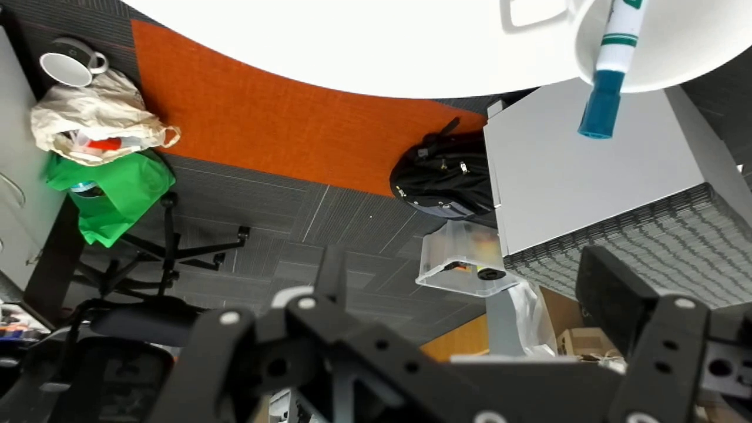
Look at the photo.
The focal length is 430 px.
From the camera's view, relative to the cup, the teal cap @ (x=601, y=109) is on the right.
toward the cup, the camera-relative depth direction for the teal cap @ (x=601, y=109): farther
